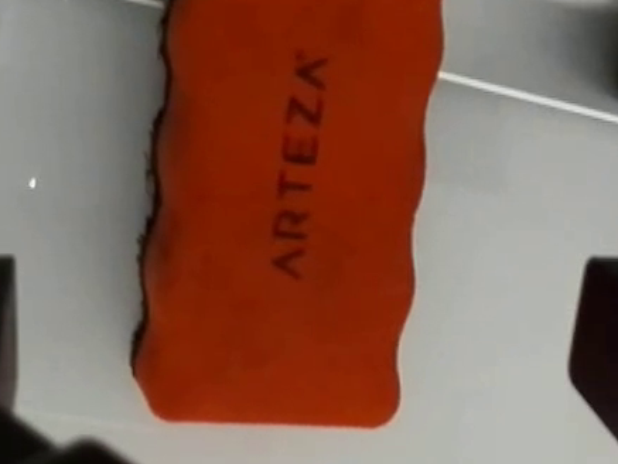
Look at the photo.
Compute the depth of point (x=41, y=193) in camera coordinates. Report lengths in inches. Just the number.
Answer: 9.8
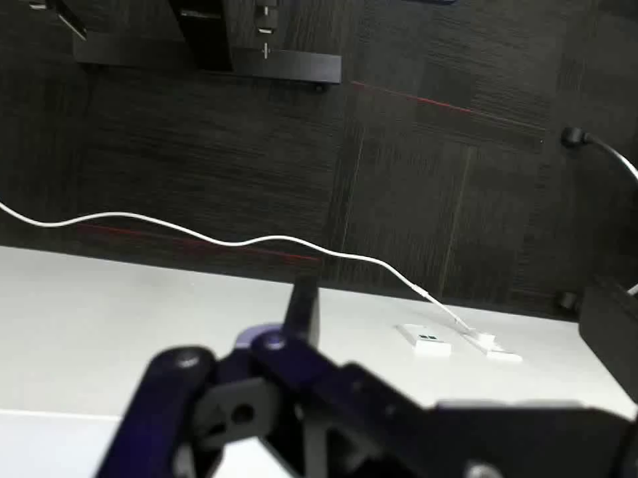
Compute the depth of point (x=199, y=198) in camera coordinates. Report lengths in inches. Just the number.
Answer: 51.7
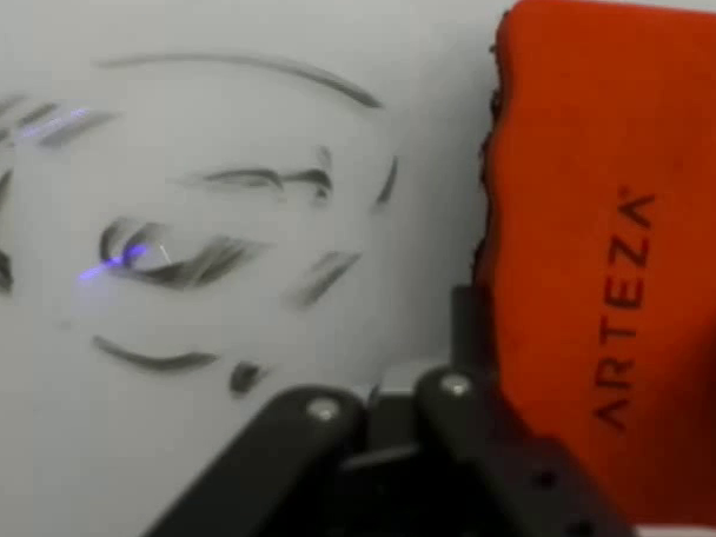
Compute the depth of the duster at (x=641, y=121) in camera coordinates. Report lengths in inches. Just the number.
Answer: 5.6
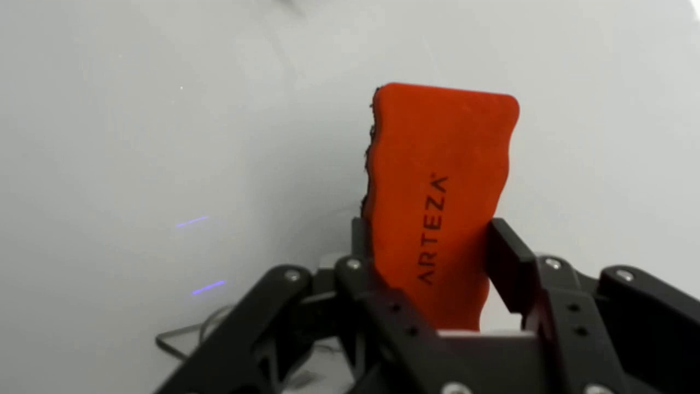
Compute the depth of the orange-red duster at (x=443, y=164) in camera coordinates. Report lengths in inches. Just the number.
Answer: 5.9
